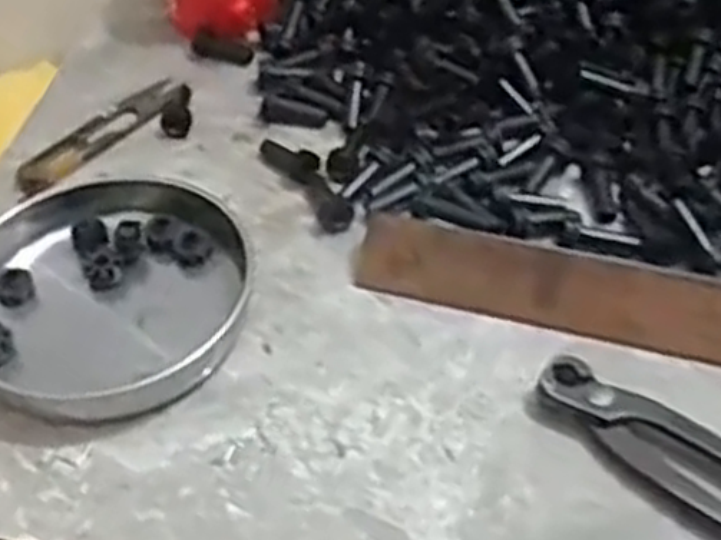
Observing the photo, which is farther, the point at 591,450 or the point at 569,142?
the point at 569,142

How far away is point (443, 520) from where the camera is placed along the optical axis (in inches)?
16.89

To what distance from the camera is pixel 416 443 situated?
45.5 centimetres

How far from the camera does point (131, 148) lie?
1.976 feet

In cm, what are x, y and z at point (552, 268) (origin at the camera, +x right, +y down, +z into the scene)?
(8.9, -0.1, 49.7)

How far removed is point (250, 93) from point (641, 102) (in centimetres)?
22.7

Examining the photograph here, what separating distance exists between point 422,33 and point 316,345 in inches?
8.88

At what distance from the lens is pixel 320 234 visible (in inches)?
21.60

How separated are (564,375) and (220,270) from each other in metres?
0.186

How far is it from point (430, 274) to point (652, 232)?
0.115 meters

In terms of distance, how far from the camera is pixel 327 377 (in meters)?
0.484

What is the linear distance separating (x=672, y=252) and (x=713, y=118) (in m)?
0.101

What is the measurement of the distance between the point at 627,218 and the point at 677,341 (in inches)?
3.31

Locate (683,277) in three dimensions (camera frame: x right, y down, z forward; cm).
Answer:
(14.4, 0.3, 47.9)

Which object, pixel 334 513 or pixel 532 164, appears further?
pixel 532 164

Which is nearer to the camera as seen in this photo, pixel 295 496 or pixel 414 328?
pixel 295 496

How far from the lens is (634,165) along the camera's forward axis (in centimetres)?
56.1

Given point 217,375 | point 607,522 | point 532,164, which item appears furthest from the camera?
point 532,164

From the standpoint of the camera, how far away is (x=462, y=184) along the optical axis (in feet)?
1.814

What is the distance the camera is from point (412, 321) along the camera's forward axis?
1.654 ft

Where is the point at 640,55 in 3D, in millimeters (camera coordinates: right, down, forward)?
(163, -126, 623)

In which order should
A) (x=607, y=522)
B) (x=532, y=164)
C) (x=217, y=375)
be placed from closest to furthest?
(x=607, y=522) < (x=217, y=375) < (x=532, y=164)

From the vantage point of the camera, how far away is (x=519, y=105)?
600mm
